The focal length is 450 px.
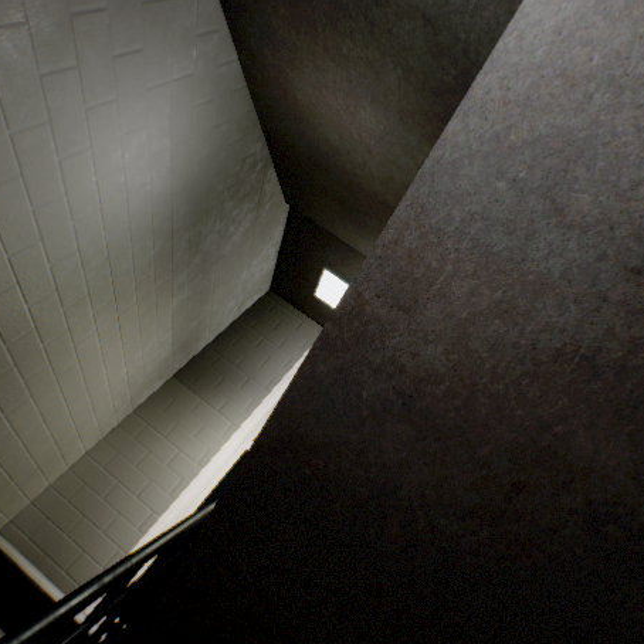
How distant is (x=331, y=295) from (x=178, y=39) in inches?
127

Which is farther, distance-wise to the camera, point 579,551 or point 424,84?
point 424,84

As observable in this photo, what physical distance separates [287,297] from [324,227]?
57.4 inches

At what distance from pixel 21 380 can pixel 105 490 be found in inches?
65.4

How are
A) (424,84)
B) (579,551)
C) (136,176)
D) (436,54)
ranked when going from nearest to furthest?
(579,551) < (436,54) < (424,84) < (136,176)

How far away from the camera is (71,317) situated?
2.87 meters

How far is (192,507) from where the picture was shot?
4.36 m

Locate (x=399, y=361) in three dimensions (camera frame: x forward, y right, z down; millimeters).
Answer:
(1301, 224, 107)

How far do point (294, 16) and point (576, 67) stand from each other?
144cm

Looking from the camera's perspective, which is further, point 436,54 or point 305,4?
point 305,4

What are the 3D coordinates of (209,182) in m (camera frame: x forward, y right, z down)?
(3.16, -0.79, -0.99)

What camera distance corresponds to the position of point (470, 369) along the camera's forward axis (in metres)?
1.23

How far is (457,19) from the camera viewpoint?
1.42 meters

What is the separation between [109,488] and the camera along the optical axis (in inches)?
163

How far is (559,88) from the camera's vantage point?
0.99 meters

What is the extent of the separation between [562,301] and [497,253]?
0.65 feet

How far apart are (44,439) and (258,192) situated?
2480 mm

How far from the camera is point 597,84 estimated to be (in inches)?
37.9

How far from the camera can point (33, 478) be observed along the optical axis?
3.76 meters

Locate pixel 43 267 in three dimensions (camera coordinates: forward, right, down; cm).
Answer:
(241, -143, -29)

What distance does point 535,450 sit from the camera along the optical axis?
48.3 inches

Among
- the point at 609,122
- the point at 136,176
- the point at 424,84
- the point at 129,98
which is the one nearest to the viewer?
the point at 609,122

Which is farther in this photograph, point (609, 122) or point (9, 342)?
point (9, 342)
